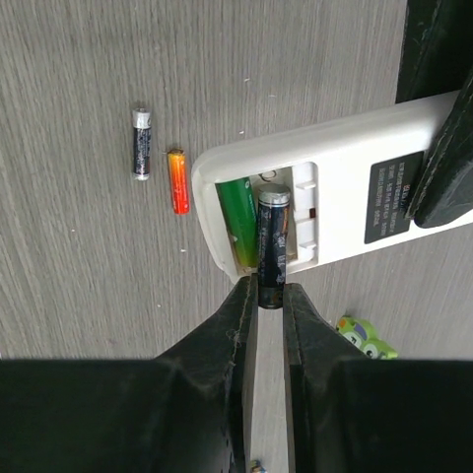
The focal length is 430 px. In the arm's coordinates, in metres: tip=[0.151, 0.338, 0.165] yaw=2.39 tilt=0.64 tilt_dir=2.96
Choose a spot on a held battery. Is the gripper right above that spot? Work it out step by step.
Held battery: at (272, 230)
Spot straight below the gripper: (144, 156)
Offset right in the picture ≈ -0.003 m
Offset up in the picture ≈ 0.026 m (measured parallel to the ground, though from here the point appears below the landing spot)
Picture right, in the arm's axes = (cos(yaw), sin(yaw)) = (cos(2.39), sin(2.39)) = (-0.731, 0.683)
Picture up, in the arm's axes = (-sin(yaw), cos(yaw)) = (-0.683, -0.731)
Move = offset right * picture right + offset up * picture up = -0.003 * (-0.731, 0.683) + 0.026 * (-0.683, -0.731) = (-0.016, -0.021) m
Goal = tip + move = (0.151, 0.338) + (-0.016, -0.021) = (0.135, 0.317) m
Distance to move = sqrt((-0.016)^2 + (-0.021)^2) = 0.026 m
Lined up (within 0.02 m)? 0.026 >= 0.02, so no
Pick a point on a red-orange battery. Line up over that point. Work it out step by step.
Red-orange battery: at (177, 181)
Spot straight below the gripper: (144, 156)
Offset right in the picture ≈ 0.018 m
Offset up in the picture ≈ -0.021 m
Picture right, in the arm's axes = (cos(yaw), sin(yaw)) = (cos(2.39), sin(2.39)) = (-0.731, 0.683)
Picture up, in the arm's axes = (-sin(yaw), cos(yaw)) = (-0.683, -0.731)
Move = offset right * picture right + offset up * picture up = 0.018 * (-0.731, 0.683) + (-0.021) * (-0.683, -0.731) = (0.001, 0.028) m
Goal = tip + move = (0.151, 0.338) + (0.001, 0.028) = (0.152, 0.366) m
Distance to move = sqrt(0.001^2 + 0.028^2) = 0.028 m
Lined up already (within 0.02 m)? 0.028 >= 0.02, so no
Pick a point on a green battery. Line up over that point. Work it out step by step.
Green battery: at (233, 220)
Spot straight below the gripper: (144, 156)
Offset right in the picture ≈ -0.012 m (measured parallel to the ground, though from here the point appears right of the landing spot)
Offset up in the picture ≈ 0.029 m (measured parallel to the ground, though from here the point appears below the landing spot)
Picture right, in the arm's axes = (cos(yaw), sin(yaw)) = (cos(2.39), sin(2.39)) = (-0.731, 0.683)
Picture up, in the arm's axes = (-sin(yaw), cos(yaw)) = (-0.683, -0.731)
Move = offset right * picture right + offset up * picture up = -0.012 * (-0.731, 0.683) + 0.029 * (-0.683, -0.731) = (-0.011, -0.029) m
Goal = tip + move = (0.151, 0.338) + (-0.011, -0.029) = (0.140, 0.309) m
Distance to move = sqrt((-0.011)^2 + (-0.029)^2) = 0.031 m
Lined up already (within 0.02 m)? 0.031 >= 0.02, so no
